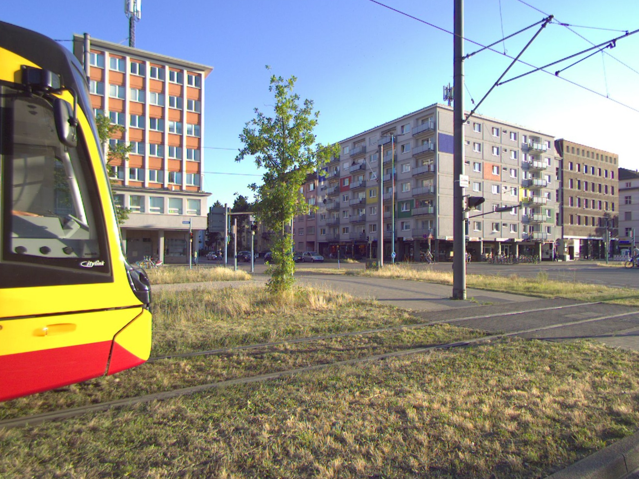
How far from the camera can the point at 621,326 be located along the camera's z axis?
311 inches

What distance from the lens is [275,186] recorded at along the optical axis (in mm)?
10170

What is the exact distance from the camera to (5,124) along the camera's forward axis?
2989 millimetres

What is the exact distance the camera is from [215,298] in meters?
10.7

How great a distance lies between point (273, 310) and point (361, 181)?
60.9m

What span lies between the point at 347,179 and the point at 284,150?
2491 inches

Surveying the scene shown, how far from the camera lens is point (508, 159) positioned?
214 ft

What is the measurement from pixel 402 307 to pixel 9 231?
805 centimetres

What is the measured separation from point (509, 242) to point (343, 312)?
64661 mm

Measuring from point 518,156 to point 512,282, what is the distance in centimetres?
5909

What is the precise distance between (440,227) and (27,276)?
5649cm

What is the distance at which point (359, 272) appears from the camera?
828 inches

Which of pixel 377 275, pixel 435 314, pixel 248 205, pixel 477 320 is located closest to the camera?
pixel 477 320

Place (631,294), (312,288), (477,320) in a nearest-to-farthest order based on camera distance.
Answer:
(477,320) → (312,288) → (631,294)

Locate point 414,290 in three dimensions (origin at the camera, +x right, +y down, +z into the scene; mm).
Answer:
(3037, 1586, 13088)

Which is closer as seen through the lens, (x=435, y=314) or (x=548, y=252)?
(x=435, y=314)

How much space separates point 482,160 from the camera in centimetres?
6153

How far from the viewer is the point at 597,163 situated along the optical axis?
78832 mm

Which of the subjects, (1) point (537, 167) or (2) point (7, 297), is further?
(1) point (537, 167)

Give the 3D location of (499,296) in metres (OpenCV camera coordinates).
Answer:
(5.29, 1.63, 12.14)

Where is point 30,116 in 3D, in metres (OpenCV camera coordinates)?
(-2.28, -0.93, 3.05)

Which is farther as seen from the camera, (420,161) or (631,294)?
(420,161)

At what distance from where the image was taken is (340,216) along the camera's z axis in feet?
242
